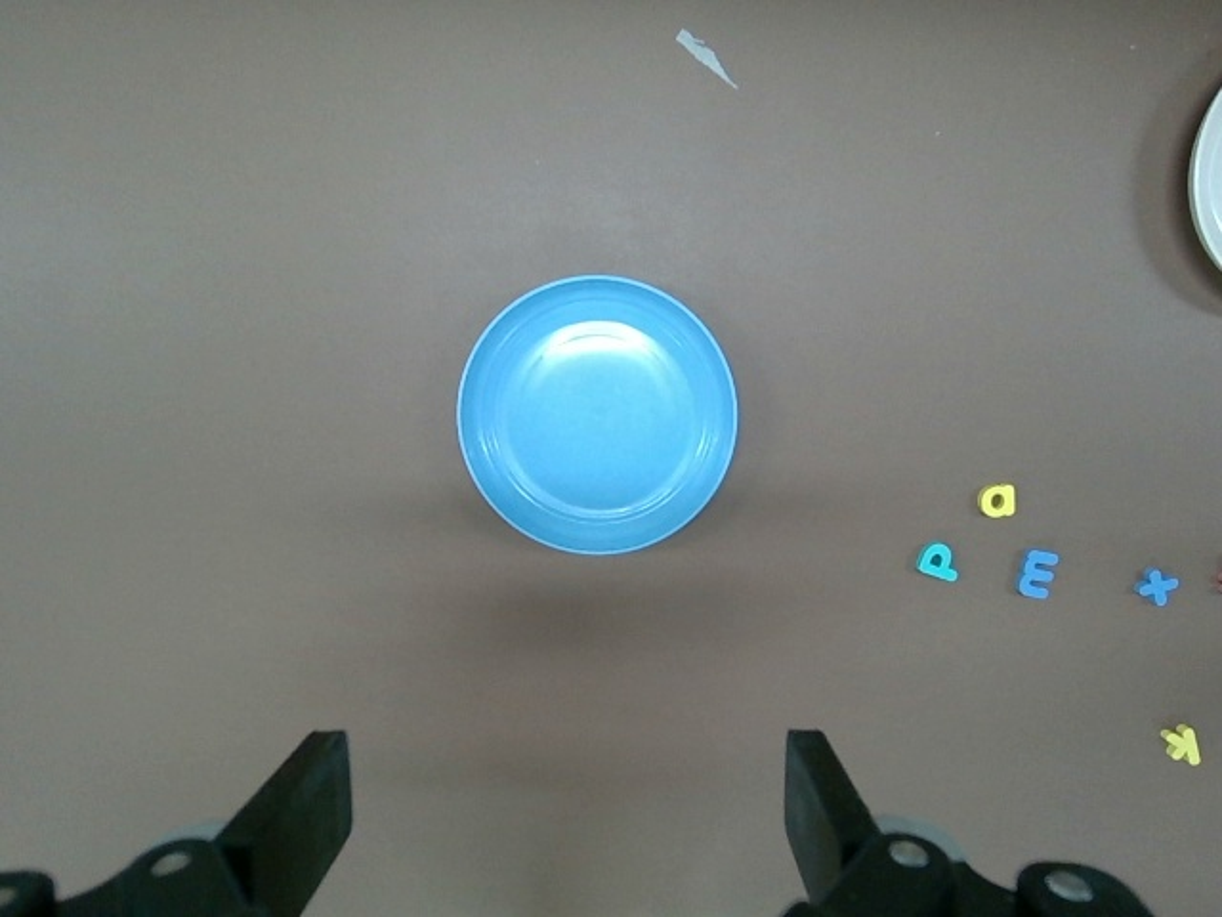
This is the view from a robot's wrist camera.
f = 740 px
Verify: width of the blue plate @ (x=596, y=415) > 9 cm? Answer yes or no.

Yes

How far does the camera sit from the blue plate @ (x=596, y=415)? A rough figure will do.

54 cm

